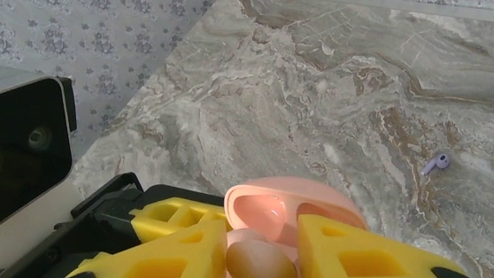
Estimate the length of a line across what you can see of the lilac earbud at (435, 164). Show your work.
Real size ≈ 3.2 cm
Opposite edges: (420, 172), (449, 158)
Size in pixels = √((449 − 420)² + (172 − 158)²) = 32 px
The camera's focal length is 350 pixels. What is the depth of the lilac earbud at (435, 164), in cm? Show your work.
Distance = focal length × real size / size in pixels = 350 × 3.2 / 32 = 35.0 cm
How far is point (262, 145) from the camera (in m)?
0.489
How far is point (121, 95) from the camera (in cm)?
74.2
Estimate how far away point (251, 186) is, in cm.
11.1
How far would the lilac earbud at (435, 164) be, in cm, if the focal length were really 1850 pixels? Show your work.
Distance = focal length × real size / size in pixels = 1850 × 3.2 / 32 = 185.0 cm
